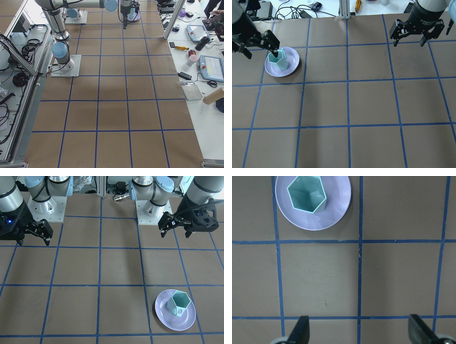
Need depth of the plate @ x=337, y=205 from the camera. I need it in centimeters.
Around 46 cm
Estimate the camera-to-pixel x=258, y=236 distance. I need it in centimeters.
Around 47 cm
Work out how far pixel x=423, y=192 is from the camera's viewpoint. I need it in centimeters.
Around 45 cm
